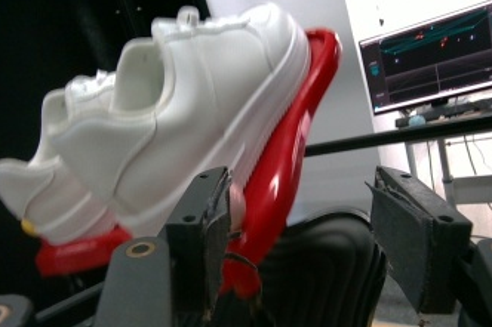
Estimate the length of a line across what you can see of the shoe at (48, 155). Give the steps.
True span ≈ 14.5 cm
Opposite edges: (48, 94), (50, 243)
Apparent span = √((50 − 48)² + (243 − 94)²) = 149 px
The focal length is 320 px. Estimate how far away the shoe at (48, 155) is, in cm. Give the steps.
Distance from the camera = focal length × true span ÷ apparent span = 320 × 14.5 ÷ 149 = 31.1 cm
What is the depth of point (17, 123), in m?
1.13
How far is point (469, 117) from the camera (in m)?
0.93
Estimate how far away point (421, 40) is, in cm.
143.5
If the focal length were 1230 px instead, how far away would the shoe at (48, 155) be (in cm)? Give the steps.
Distance from the camera = focal length × true span ÷ apparent span = 1230 × 14.5 ÷ 149 = 119.7 cm
